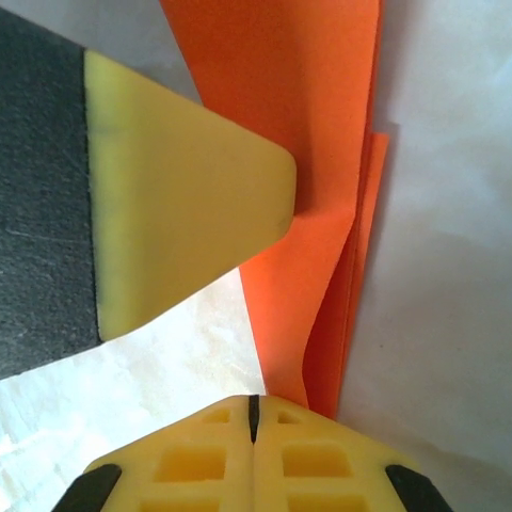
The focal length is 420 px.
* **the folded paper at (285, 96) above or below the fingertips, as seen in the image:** Above.
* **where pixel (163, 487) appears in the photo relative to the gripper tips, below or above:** Below.
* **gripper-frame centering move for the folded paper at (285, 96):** Right by 6 mm, up by 66 mm.
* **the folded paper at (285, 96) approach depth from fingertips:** 18 mm.
